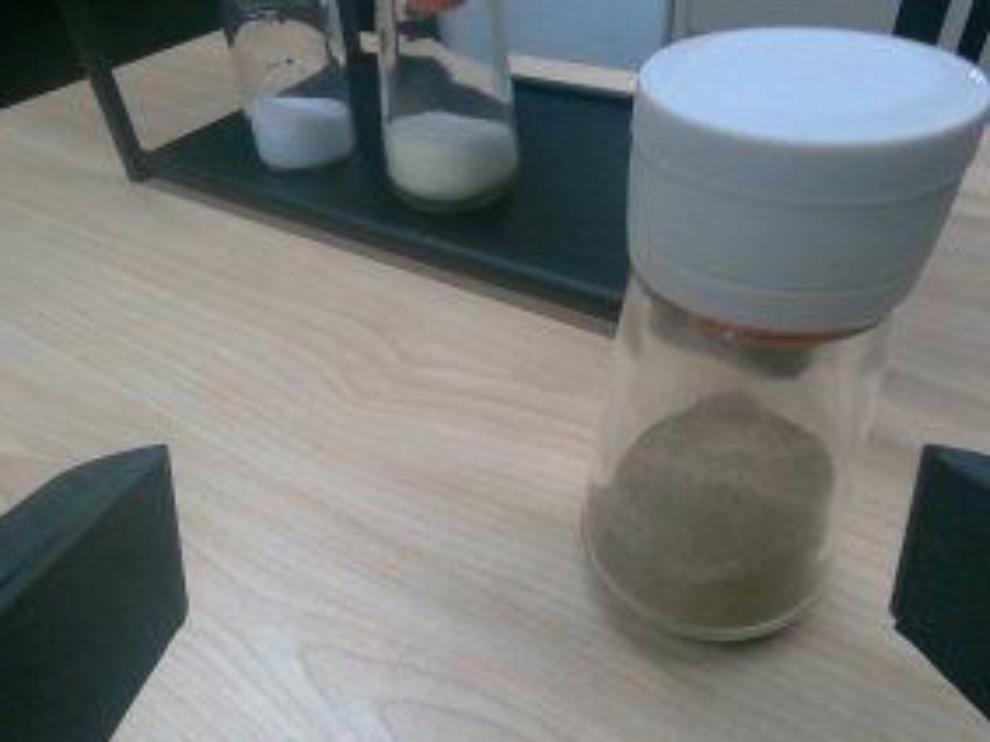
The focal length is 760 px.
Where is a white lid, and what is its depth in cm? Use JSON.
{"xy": [802, 127], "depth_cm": 11.2}
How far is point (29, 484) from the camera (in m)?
0.261
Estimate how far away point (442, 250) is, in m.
0.347
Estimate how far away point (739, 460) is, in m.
0.156
